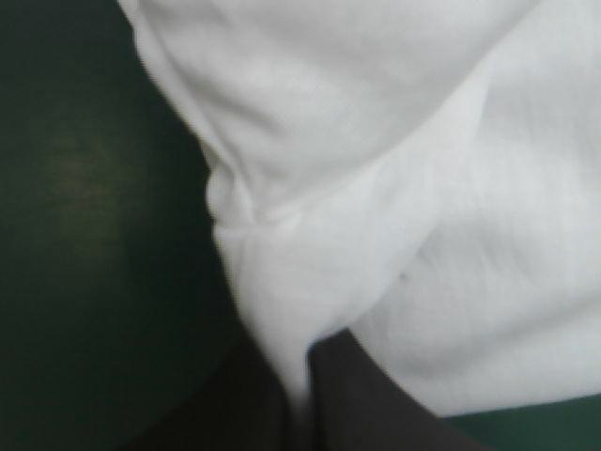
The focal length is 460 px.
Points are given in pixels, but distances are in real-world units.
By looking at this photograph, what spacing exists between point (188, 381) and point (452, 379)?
6.7 centimetres

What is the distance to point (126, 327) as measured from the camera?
11.4 cm

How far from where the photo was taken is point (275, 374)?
0.079 metres

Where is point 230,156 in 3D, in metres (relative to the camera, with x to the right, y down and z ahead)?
(-0.014, -0.009, 0.095)

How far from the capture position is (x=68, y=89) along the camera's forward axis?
0.099 m

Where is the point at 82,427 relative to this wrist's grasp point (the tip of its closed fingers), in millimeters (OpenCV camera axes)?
(-57, 27, 2)

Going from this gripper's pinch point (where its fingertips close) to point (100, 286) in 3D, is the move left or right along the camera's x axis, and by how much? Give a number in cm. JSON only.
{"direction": "left", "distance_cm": 4.8}

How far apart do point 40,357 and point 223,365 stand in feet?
0.202

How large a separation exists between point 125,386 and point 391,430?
0.081 metres

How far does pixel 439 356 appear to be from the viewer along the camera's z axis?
11.8 cm

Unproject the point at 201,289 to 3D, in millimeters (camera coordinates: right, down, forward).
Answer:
(-23, 21, 112)

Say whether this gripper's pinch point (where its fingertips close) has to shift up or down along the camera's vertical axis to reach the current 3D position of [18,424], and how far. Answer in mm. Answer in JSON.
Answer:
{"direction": "down", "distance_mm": 26}

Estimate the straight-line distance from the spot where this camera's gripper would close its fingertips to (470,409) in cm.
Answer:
4.8

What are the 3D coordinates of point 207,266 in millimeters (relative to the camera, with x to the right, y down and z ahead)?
(-21, 15, 110)

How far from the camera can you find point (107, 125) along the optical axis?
101 mm

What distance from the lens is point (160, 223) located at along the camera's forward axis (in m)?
0.107

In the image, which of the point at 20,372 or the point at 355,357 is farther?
the point at 20,372

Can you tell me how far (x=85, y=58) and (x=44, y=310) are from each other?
0.061 metres

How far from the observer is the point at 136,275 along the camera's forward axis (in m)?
0.110

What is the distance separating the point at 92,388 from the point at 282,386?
2.64 inches

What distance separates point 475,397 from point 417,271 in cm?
3.7

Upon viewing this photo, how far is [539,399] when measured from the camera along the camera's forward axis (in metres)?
0.120

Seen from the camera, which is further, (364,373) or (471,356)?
(471,356)

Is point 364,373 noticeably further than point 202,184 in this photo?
No

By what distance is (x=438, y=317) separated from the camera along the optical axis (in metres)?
0.116
